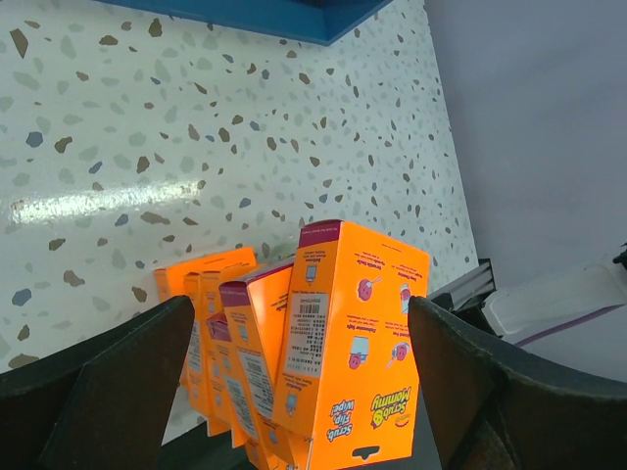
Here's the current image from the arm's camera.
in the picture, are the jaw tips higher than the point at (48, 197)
no
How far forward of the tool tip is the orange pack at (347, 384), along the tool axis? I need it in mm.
9 mm
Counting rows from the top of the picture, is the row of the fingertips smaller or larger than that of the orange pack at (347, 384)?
smaller
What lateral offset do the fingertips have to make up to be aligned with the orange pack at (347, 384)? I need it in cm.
right by 2.5 cm
